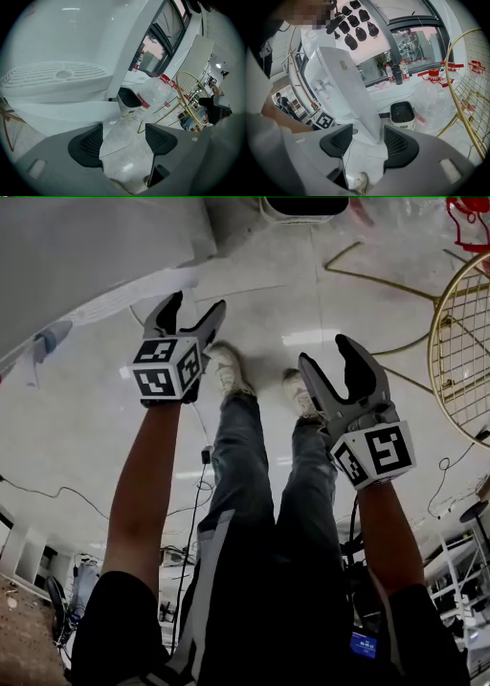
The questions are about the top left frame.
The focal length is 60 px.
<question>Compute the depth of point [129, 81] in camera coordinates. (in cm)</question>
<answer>58.2 cm</answer>
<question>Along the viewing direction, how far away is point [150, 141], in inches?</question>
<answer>2.8 in</answer>
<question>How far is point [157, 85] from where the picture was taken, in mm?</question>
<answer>416 mm</answer>
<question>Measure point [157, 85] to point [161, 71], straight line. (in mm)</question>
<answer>1128 mm</answer>
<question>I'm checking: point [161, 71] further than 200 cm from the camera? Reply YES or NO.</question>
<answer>NO</answer>
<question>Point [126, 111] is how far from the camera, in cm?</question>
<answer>44.0 cm</answer>
